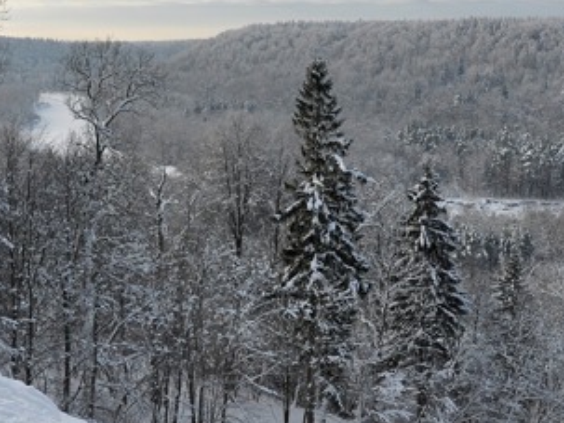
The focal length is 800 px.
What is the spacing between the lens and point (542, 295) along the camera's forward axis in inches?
2074

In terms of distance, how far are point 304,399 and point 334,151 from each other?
8047 millimetres

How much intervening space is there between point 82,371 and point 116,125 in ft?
26.5

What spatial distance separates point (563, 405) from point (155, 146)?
95.3 ft

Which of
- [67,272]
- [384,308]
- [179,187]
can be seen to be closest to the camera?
[67,272]

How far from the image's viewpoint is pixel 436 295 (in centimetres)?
2827

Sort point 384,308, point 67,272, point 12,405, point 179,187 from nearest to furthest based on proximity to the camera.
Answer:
point 12,405
point 67,272
point 384,308
point 179,187

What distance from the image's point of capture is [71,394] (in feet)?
82.1

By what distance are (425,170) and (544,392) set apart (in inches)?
602

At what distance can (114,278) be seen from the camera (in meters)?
24.0

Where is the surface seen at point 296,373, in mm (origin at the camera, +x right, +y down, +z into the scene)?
(459, 5380, 26816)

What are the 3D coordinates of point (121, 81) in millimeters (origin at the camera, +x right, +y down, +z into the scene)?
(-4907, -3987, 24079)

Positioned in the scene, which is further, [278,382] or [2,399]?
[278,382]

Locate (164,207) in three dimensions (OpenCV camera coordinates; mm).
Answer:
(-4049, -134, 27237)

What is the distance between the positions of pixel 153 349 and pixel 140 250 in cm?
307

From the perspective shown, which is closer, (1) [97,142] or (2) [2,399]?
(2) [2,399]

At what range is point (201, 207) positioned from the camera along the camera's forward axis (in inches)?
1249

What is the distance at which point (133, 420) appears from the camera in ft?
83.4

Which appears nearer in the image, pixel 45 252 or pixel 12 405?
pixel 12 405

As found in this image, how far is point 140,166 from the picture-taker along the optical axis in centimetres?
2859

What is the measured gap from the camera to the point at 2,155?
85.8ft

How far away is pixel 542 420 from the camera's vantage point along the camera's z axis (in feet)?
139

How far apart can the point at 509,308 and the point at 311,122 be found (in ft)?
56.2
